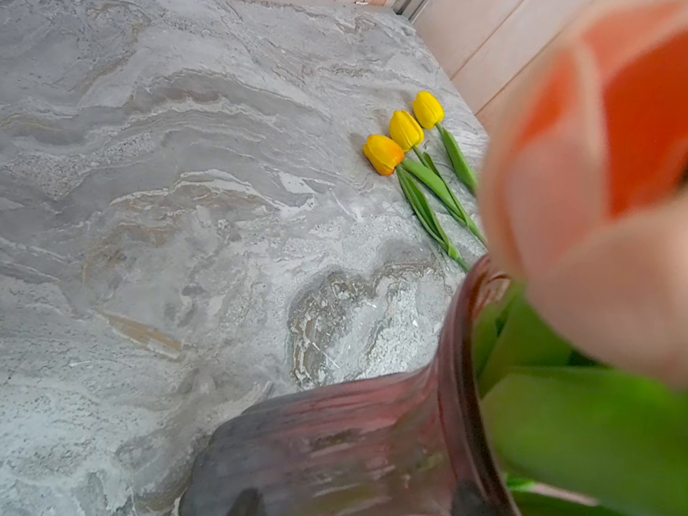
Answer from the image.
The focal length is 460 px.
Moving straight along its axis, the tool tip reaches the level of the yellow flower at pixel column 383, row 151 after 15 inches.
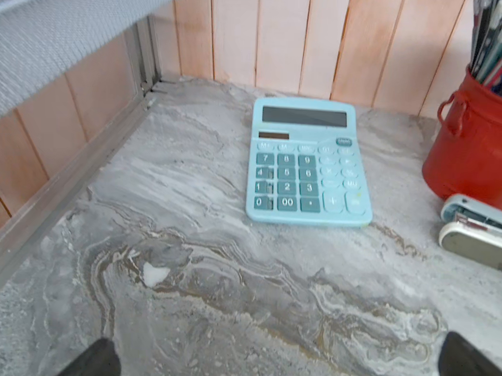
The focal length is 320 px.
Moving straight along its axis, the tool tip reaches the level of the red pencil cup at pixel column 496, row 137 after 8 inches.
